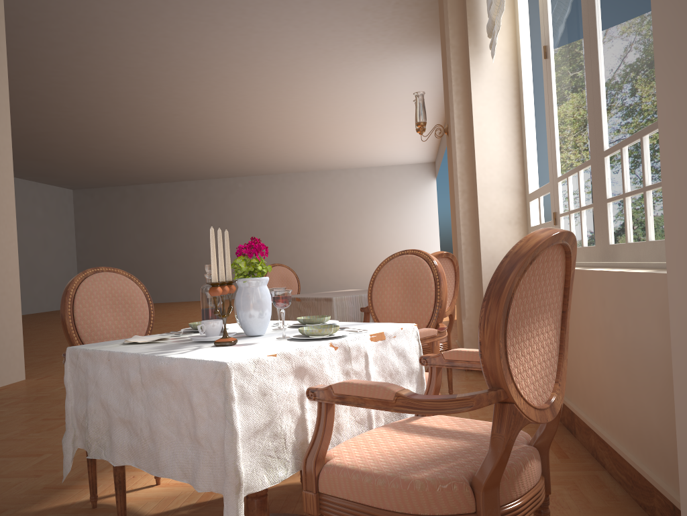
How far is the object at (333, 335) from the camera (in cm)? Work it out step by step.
Endpoints: (289, 337), (348, 333)
Real span ≈ 16.7 cm
Span in pixels = √((348 − 289)² + (337 − 333)²) = 59 px
Focal length ≈ 590 px
Depth = focal length × real span ÷ span in pixels = 590 × 16.7 ÷ 59 = 167.0 cm
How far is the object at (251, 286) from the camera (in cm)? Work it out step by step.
Endpoints: (250, 237), (258, 335)
Real span ≈ 29.9 cm
Span in pixels = √((258 − 250)² + (335 − 237)²) = 98 px
Depth = focal length × real span ÷ span in pixels = 590 × 29.9 ÷ 98 = 180.0 cm
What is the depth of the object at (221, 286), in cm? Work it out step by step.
Endpoints: (221, 230), (223, 346)
Real span ≈ 31.7 cm
Span in pixels = √((223 − 221)² + (346 − 230)²) = 116 px
Depth = focal length × real span ÷ span in pixels = 590 × 31.7 ÷ 116 = 161.2 cm
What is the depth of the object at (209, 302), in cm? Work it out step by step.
Endpoints: (208, 264), (208, 336)
Real span ≈ 22.4 cm
Span in pixels = 336 − 264 = 72 px
Depth = focal length × real span ÷ span in pixels = 590 × 22.4 ÷ 72 = 183.6 cm
